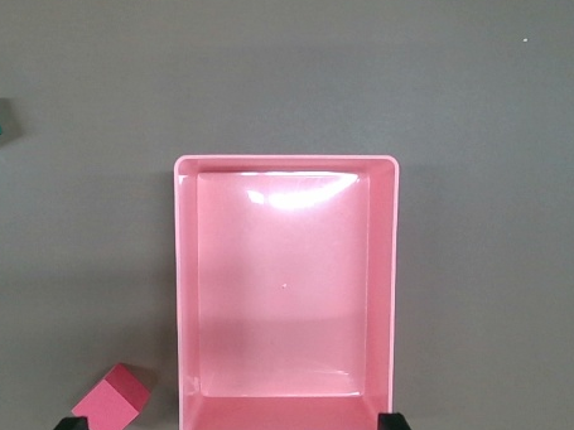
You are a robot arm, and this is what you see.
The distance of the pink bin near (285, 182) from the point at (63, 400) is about 412 millimetres.
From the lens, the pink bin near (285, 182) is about 618 millimetres away.
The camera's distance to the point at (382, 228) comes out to 569 millimetres.
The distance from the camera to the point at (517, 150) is 627 millimetres.
